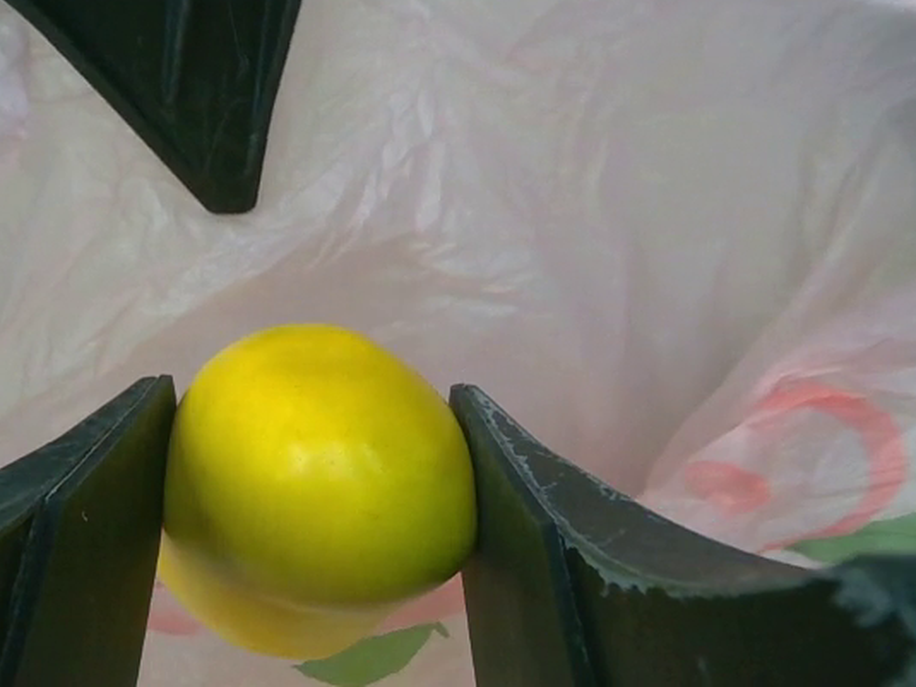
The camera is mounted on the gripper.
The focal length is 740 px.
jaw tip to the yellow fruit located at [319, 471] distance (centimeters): 4
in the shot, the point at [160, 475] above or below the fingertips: below
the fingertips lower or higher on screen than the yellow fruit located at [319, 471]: higher
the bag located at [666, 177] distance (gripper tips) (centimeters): 14
